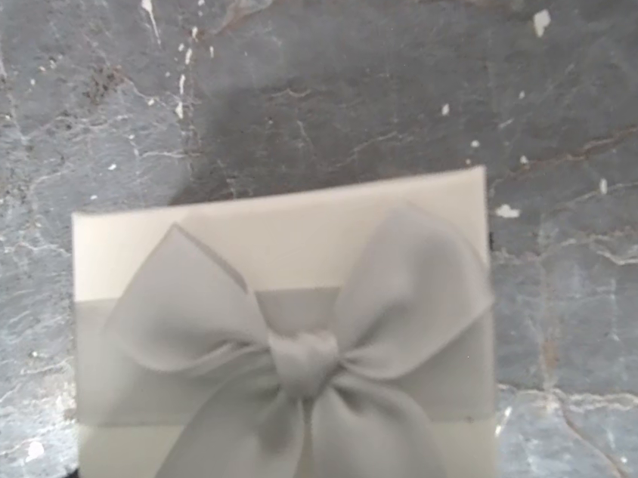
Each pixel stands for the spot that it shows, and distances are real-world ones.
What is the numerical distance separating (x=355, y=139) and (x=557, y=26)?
2.40 inches

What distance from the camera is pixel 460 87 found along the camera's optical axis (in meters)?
0.138

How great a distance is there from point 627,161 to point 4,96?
172 millimetres

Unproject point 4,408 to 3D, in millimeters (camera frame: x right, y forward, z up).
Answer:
(-92, 147, -46)

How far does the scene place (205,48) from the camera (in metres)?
0.133

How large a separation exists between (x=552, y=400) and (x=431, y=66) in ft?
0.316

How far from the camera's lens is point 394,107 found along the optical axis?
0.138 m

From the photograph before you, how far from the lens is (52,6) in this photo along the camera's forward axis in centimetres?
13.0

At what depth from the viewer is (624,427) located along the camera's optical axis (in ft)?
0.507

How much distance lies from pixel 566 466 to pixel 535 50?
113 millimetres

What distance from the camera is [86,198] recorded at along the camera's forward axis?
0.138 meters

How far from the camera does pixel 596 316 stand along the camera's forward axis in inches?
5.87

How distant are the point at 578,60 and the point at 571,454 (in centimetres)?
10.6

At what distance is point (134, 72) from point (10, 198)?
0.048 meters

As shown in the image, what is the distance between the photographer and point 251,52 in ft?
0.440

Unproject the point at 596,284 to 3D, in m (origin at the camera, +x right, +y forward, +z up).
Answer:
(0.078, 0.148, -0.012)

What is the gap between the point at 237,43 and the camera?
5.26 inches

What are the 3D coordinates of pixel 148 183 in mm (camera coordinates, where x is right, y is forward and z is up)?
(-48, 138, 15)
